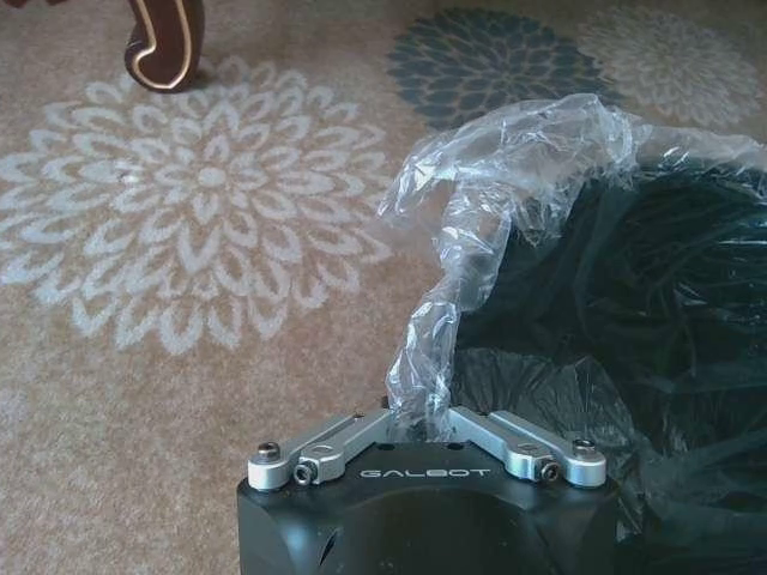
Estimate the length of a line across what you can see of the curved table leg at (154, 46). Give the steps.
Real size ≈ 8.8 cm
Edge pixels: (127, 46), (201, 46)
Size in pixels = 201 - 127 = 74 px
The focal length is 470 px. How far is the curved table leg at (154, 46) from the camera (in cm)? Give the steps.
Distance from the camera = focal length × real size / size in pixels = 470 × 8.8 / 74 = 55.9 cm
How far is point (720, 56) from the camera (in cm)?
85.5
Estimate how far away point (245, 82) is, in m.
0.635
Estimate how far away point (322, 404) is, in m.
0.439
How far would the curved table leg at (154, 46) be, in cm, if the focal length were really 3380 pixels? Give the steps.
Distance from the camera = focal length × real size / size in pixels = 3380 × 8.8 / 74 = 401.9 cm
